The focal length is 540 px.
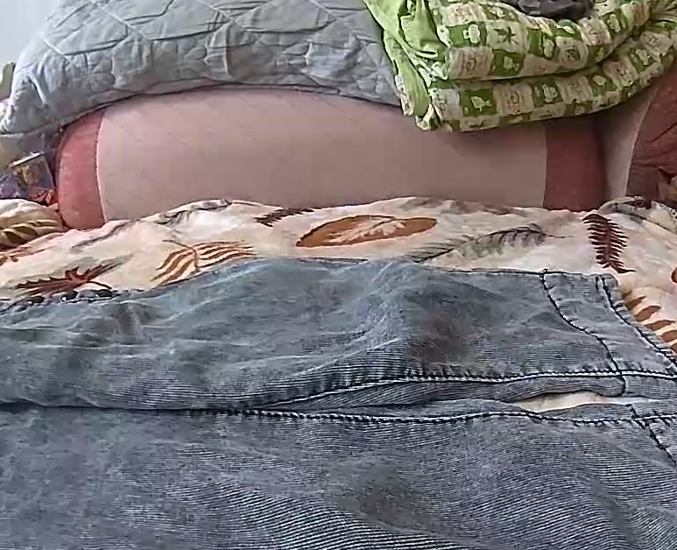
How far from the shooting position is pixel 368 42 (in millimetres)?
656

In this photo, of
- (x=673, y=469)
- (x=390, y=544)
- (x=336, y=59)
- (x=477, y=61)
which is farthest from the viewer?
(x=336, y=59)

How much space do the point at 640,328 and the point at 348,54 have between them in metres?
0.492

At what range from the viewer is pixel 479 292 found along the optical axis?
34.0 centimetres

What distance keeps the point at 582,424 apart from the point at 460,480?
3.07 inches

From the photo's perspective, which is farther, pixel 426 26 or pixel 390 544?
pixel 426 26

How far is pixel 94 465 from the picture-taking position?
0.744 feet

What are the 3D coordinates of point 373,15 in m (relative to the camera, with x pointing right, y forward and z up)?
(0.045, 0.655, 0.350)

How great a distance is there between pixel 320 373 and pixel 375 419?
3.6 cm

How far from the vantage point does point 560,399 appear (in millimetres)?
272

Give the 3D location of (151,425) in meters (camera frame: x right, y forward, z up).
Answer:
(-0.096, 0.254, -0.073)

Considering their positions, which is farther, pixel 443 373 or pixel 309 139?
pixel 309 139

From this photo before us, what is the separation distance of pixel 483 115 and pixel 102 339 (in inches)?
20.18

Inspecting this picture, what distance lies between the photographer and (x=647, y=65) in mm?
624

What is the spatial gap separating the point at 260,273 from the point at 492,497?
0.773 feet

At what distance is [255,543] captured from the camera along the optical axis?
180 millimetres

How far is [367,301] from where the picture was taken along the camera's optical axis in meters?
0.333

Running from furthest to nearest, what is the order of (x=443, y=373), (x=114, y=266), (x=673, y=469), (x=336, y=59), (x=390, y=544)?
(x=336, y=59), (x=114, y=266), (x=443, y=373), (x=673, y=469), (x=390, y=544)

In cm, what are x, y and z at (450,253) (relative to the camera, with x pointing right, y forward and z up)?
(10.0, 48.1, 2.2)

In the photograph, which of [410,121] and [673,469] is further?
[410,121]

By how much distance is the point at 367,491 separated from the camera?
0.204 meters

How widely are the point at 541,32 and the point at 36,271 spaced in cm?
63.2

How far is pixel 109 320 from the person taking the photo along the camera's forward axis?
0.334 m
